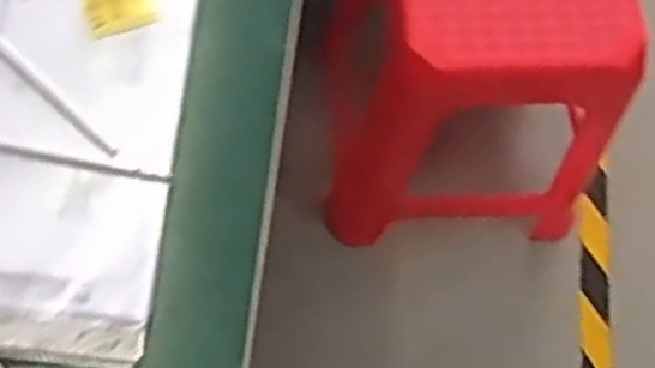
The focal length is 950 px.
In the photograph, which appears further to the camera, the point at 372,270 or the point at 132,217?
the point at 372,270

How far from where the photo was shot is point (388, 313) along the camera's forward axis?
1.238m

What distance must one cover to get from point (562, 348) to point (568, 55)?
0.438 m

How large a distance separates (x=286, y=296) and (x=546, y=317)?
35.0 cm

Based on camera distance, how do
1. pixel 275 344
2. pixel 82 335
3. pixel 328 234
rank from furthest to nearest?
pixel 328 234 → pixel 275 344 → pixel 82 335

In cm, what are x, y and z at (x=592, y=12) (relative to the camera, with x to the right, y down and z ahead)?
(27.6, -18.0, 101.4)

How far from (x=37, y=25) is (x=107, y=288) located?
189mm

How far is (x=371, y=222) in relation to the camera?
1282 millimetres

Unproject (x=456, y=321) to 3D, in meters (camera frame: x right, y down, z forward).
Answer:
(0.166, 0.179, 1.257)

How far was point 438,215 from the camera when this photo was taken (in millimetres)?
1293

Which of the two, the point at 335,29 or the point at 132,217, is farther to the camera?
the point at 335,29

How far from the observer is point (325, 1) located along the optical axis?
1.218 meters

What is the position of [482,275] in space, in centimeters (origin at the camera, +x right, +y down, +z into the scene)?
(20.5, 12.1, 128.6)

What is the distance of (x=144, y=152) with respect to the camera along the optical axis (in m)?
0.607

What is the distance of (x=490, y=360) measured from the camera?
1.246 metres

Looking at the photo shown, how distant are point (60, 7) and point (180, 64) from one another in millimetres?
92

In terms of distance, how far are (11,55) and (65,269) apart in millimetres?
153

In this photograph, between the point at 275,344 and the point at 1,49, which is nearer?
the point at 1,49

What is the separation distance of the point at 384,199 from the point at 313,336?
0.207 meters

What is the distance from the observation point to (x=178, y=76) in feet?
2.064

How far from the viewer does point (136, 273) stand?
57.9 centimetres

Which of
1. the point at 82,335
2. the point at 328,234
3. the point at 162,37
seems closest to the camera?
the point at 82,335

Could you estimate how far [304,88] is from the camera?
49.62 inches
